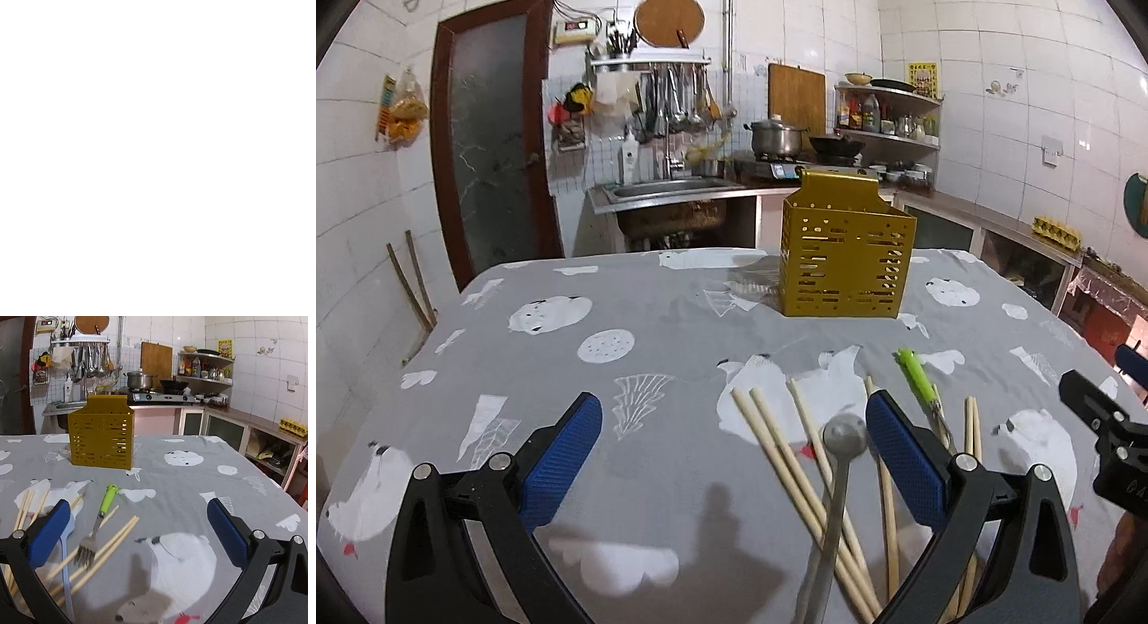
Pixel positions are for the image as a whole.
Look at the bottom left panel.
Operator: Distance, the pale blue utensil near x=64, y=557 to the yellow perforated utensil holder near x=100, y=442 (centimeters)? Leave out the unit.
Robot: 25.9
Operator: Compared to 40 centimeters, is the pot near x=139, y=380 wider? Yes or no?
Robot: no
Operator: How far is the pale blue utensil near x=64, y=557 from where the picture was taken (centimeters)? Leave out the unit.
Robot: 16.8
